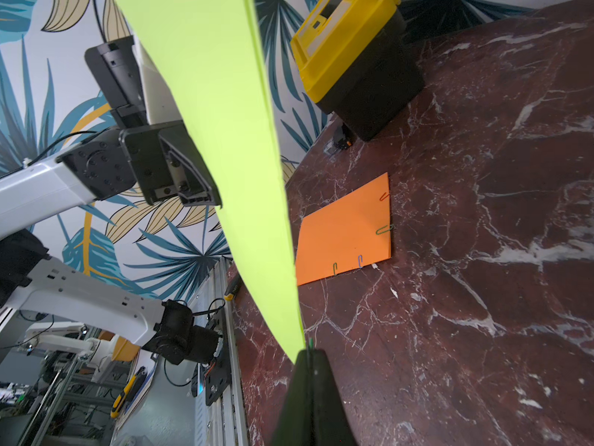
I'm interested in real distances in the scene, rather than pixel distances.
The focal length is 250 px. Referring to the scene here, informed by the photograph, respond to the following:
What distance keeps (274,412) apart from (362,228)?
0.284 m

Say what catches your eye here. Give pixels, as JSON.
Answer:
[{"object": "green paperclip", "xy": [311, 341]}]

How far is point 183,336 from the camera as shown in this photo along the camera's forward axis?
485 mm

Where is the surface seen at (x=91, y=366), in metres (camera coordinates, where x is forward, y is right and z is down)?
(1.232, -0.962, 0.627)

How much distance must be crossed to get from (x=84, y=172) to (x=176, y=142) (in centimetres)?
16.5

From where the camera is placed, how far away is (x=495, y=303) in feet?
0.732

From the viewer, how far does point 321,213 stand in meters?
0.505

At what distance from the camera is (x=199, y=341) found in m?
0.523

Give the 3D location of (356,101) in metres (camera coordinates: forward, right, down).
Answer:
(0.434, 0.106, -0.200)

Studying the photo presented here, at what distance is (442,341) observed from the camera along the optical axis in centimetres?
24.3

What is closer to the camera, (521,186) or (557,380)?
(557,380)

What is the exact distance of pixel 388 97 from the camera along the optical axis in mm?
437

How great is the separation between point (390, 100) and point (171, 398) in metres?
0.785

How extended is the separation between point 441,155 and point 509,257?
16.5 cm

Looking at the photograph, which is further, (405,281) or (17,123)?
(17,123)

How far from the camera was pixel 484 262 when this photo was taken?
0.244 m

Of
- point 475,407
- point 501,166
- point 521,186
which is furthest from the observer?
point 501,166

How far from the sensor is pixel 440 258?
28.0 centimetres
